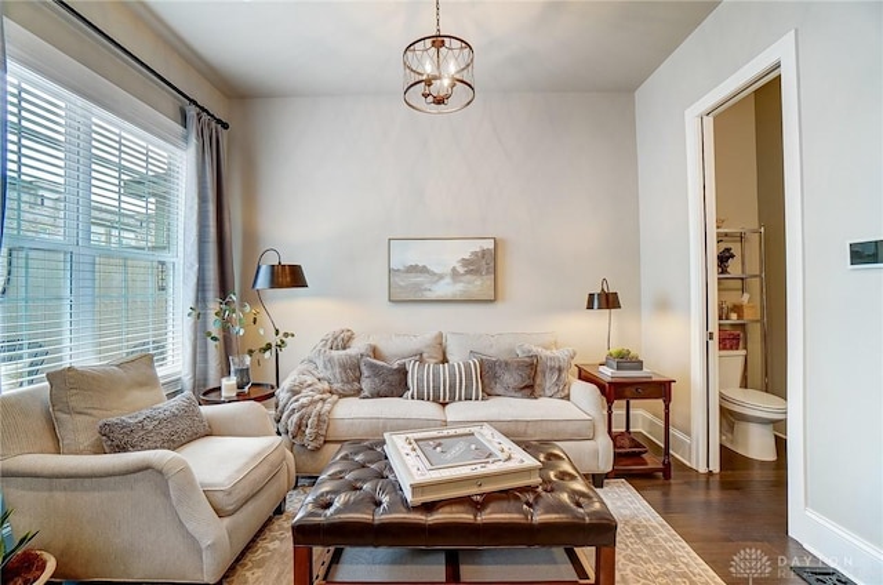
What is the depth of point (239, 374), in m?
2.89
